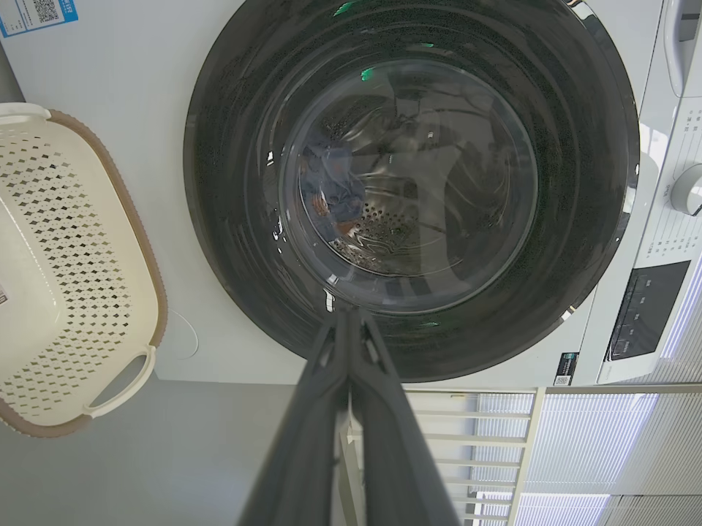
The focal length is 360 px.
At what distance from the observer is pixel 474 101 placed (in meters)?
0.359

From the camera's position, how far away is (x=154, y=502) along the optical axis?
638 mm

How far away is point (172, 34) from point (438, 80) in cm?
27.0

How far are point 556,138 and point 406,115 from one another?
0.152 m

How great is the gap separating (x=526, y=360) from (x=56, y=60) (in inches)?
26.34

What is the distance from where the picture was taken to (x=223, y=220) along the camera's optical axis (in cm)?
40.2

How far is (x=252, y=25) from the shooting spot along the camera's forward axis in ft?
1.019

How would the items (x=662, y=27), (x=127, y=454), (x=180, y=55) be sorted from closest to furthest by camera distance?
(x=662, y=27), (x=180, y=55), (x=127, y=454)

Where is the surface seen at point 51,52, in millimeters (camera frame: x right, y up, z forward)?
(-327, 229, 371)

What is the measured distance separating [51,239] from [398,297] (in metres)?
0.441

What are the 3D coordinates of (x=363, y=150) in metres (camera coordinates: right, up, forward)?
(0.013, 0.131, 0.412)

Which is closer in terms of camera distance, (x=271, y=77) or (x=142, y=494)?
(x=271, y=77)

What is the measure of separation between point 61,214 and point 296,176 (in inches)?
11.17

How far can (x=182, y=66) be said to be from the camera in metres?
0.361

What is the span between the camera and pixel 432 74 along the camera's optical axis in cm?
34.9

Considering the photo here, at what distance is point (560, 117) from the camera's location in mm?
324

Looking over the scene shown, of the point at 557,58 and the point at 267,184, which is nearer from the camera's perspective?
the point at 557,58

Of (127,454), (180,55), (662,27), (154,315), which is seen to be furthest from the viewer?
(127,454)

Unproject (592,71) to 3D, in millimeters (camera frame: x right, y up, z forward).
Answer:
(205, 164, 293)

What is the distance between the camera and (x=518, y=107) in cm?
34.3

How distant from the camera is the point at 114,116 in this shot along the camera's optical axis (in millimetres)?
396

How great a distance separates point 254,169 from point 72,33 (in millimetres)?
238

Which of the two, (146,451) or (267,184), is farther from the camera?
(146,451)
